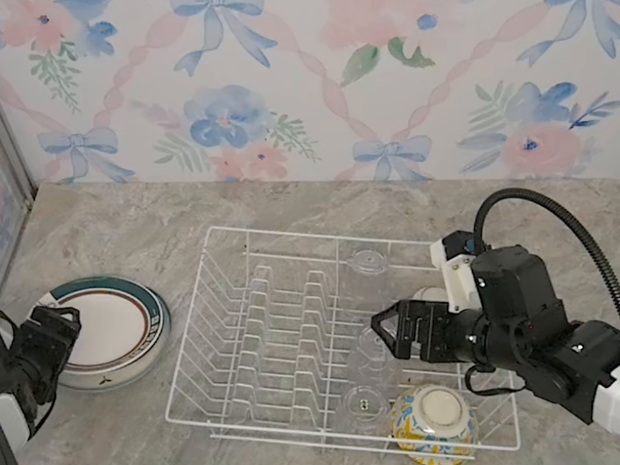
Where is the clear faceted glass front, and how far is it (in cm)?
(364, 406), 83.7 cm
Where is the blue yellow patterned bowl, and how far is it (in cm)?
(435, 425), 85.9 cm
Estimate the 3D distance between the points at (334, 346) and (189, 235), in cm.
34.9
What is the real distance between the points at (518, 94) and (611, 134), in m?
0.20
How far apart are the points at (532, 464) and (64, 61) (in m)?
0.94
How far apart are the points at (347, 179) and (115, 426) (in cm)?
60.7
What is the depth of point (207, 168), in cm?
122.6
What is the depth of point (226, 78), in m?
1.08
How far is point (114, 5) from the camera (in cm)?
98.3
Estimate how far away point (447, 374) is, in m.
0.98
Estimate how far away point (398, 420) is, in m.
0.89
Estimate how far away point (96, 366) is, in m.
0.92
